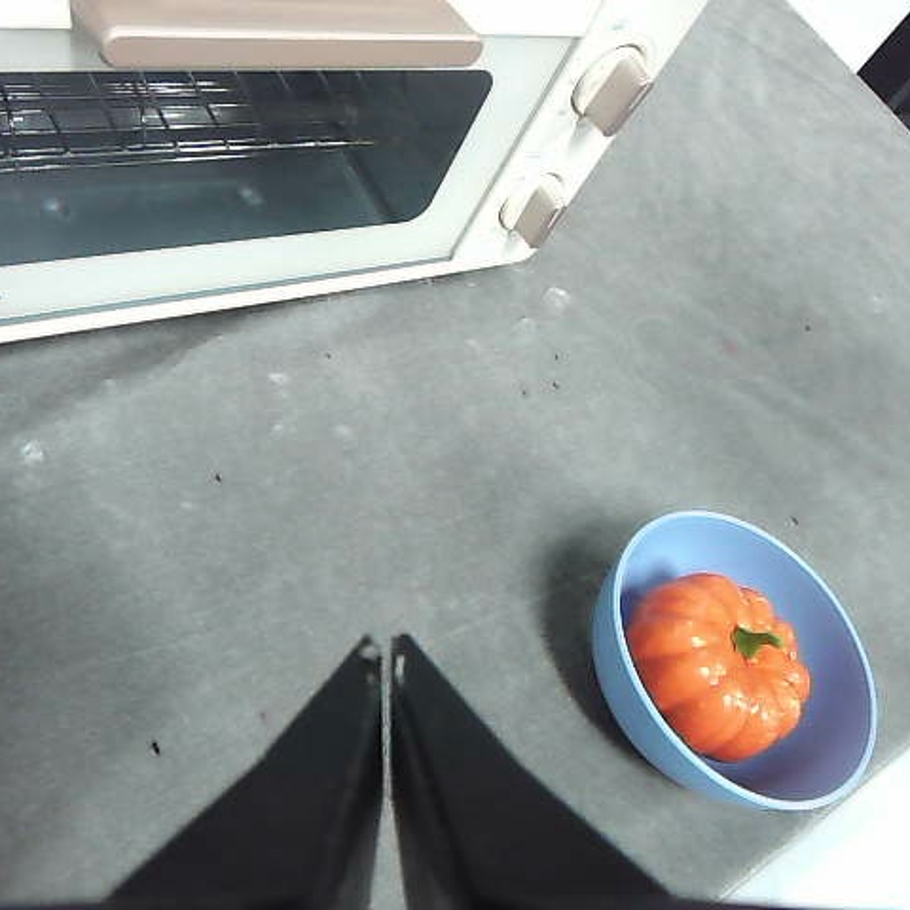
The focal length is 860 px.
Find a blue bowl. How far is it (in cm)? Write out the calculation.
Position in the image: (810, 768)
Edges: (600, 596), (874, 734)
Span in the image = √((874 - 600)² + (734 - 596)²) = 307 px
True span ≈ 13.2 cm
Depth = focal length · true span / span in the image = 860 · 13.2 / 307 = 37.0 cm
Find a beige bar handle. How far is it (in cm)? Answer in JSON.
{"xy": [139, 33], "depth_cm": 23.8}
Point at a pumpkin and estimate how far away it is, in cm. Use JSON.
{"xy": [725, 677], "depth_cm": 36.9}
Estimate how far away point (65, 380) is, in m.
0.392
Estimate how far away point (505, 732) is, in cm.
38.3
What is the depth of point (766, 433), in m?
0.556
